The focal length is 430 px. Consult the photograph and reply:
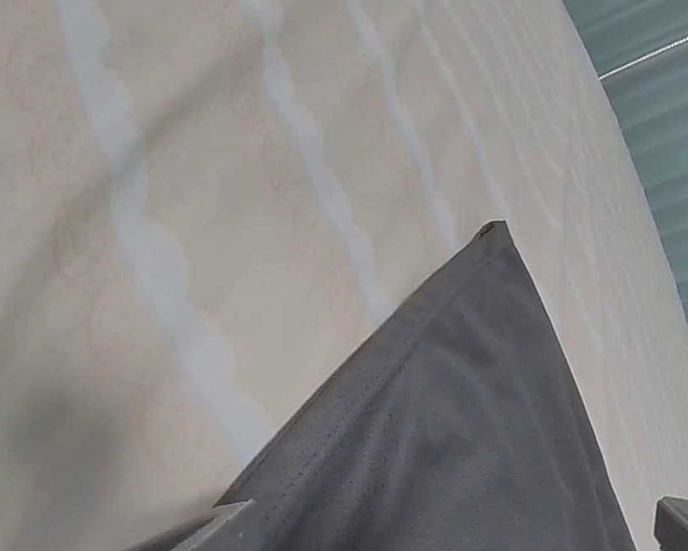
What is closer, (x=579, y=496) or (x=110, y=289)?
(x=110, y=289)

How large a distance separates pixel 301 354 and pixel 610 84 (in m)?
1.508

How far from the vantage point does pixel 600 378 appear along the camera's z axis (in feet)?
1.042

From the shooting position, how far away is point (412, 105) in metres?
0.231

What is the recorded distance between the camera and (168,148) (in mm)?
130

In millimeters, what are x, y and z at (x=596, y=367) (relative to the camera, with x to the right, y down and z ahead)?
(209, 78, 315)

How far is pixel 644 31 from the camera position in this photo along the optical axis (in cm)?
104.7

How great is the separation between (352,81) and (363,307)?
0.359 feet

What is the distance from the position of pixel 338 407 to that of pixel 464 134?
199mm

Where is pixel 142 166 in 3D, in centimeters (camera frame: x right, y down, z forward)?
(-5.9, -3.1, 12.4)

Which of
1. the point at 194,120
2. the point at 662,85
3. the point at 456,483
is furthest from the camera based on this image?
the point at 662,85

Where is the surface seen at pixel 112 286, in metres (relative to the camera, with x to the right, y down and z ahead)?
(-0.061, 0.002, 0.111)

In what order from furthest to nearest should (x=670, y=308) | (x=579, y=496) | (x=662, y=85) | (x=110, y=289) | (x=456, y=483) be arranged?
(x=662, y=85) → (x=670, y=308) → (x=579, y=496) → (x=456, y=483) → (x=110, y=289)

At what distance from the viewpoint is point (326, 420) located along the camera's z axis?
139 mm

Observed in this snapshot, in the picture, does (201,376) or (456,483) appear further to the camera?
(456,483)

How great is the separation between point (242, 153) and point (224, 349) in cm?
6.6

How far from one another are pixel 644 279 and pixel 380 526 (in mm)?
675

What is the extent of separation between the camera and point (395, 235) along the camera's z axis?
0.191 meters

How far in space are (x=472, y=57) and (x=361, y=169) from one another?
20.6 centimetres

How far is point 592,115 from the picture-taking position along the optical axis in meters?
0.669

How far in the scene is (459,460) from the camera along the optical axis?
17.2 cm

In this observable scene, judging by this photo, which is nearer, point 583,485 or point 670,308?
point 583,485

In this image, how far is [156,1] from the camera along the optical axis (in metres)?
0.138
